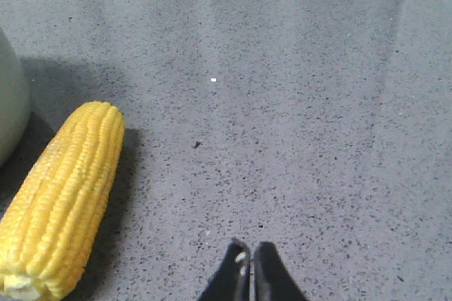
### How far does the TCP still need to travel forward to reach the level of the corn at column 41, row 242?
Around 3.5 inches.

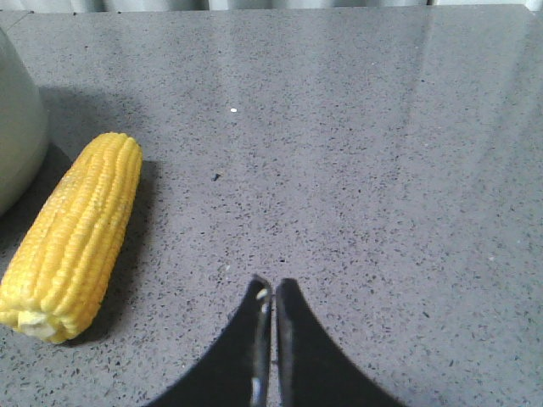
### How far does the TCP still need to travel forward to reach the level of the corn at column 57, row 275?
Around 3.5 inches.

